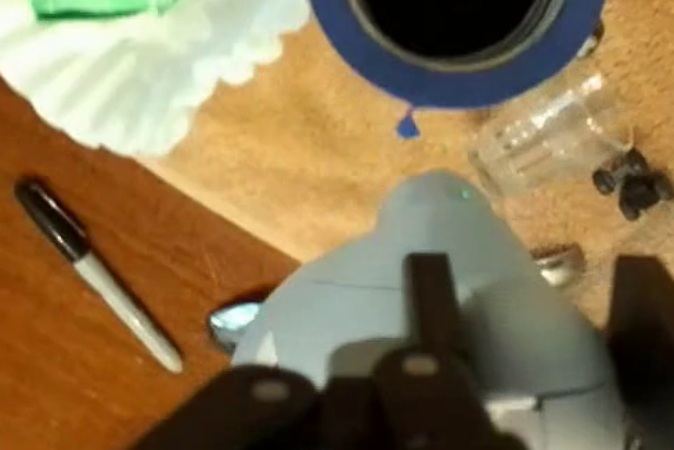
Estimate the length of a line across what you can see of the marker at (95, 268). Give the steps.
Real size ≈ 13.7 cm
Edges: (20, 180), (182, 369)
Size in pixels = √((182 − 20)² + (369 − 180)²) = 249 px
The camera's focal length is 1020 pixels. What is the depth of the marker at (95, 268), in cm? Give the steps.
Distance from the camera = focal length × real size ÷ size in pixels = 1020 × 13.7 ÷ 249 = 56.1 cm
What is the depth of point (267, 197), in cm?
51.2
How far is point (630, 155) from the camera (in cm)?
47.1
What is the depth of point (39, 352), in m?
0.578
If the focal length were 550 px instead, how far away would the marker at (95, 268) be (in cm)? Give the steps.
Distance from the camera = focal length × real size ÷ size in pixels = 550 × 13.7 ÷ 249 = 30.3 cm
